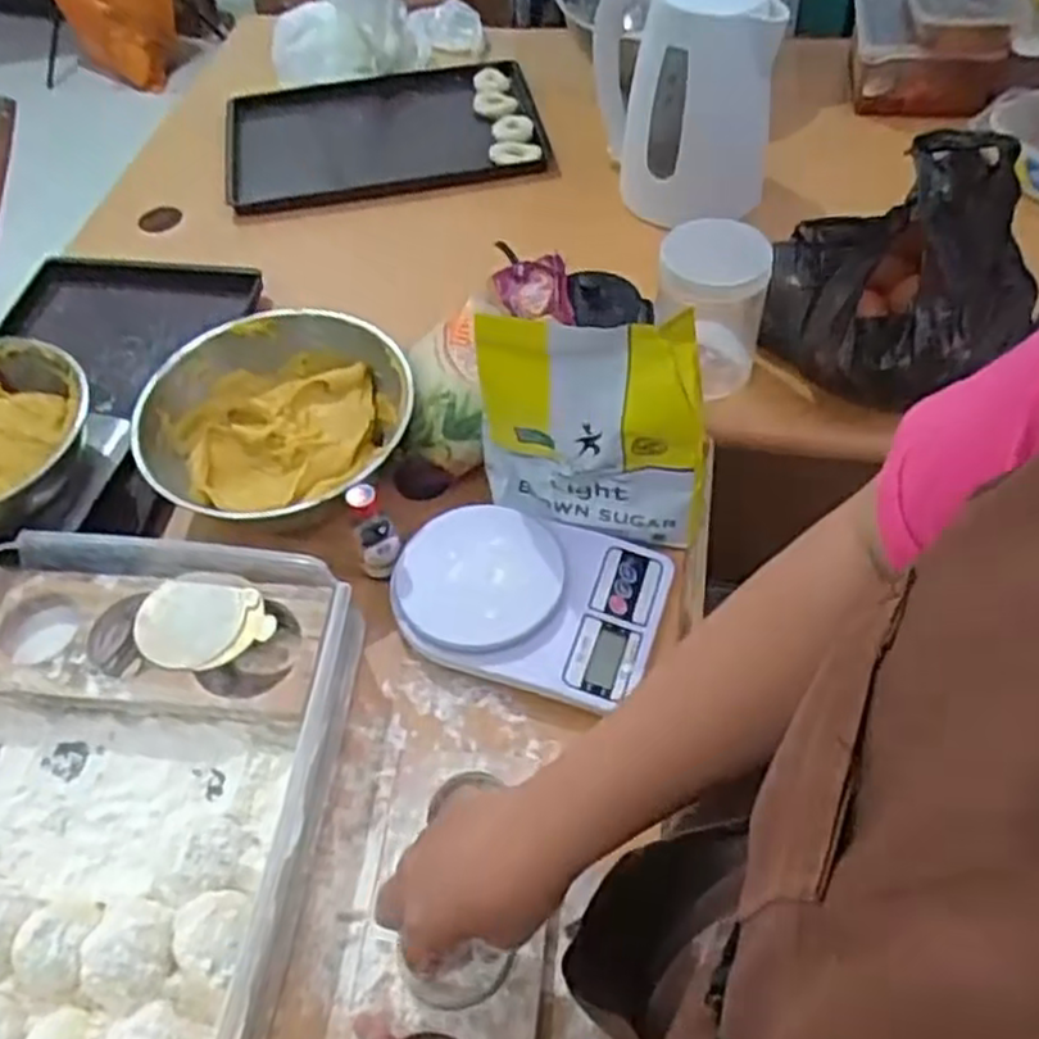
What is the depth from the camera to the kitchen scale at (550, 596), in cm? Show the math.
Edge pixels: (396, 563), (654, 640)
True size across the line of sight ≈ 19.8 cm
Size in pixels = √((654 - 396)² + (640 - 563)²) = 269 px
Focal length ≈ 920 px
Depth = focal length · true size / size in pixels = 920 · 19.8 / 269 = 67.7 cm
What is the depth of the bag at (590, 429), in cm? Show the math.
Edge pixels: (679, 315), (679, 548)
True size across the line of sight ≈ 16.6 cm
Size in pixels = 548 - 315 = 233 px
Depth = focal length · true size / size in pixels = 920 · 16.6 / 233 = 65.5 cm
